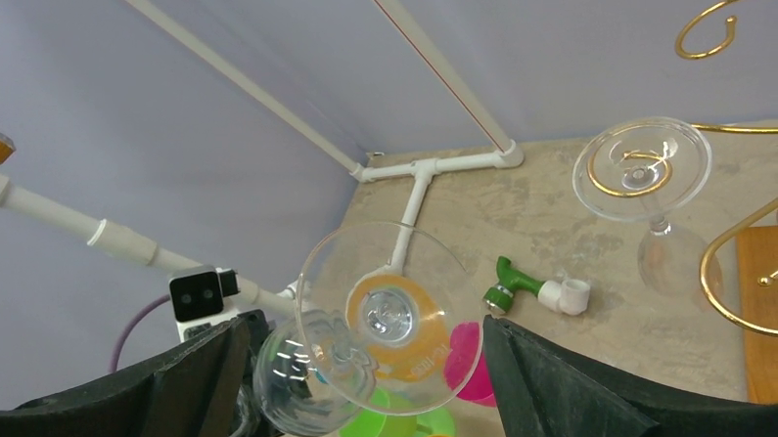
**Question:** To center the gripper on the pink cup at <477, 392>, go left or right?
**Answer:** Right

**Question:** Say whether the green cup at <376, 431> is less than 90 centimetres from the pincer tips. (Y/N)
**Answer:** Y

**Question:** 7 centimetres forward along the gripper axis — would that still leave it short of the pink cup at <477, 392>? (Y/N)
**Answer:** Y

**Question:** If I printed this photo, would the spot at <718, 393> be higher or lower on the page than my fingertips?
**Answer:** Lower

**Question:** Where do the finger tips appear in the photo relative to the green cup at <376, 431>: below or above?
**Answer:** Above

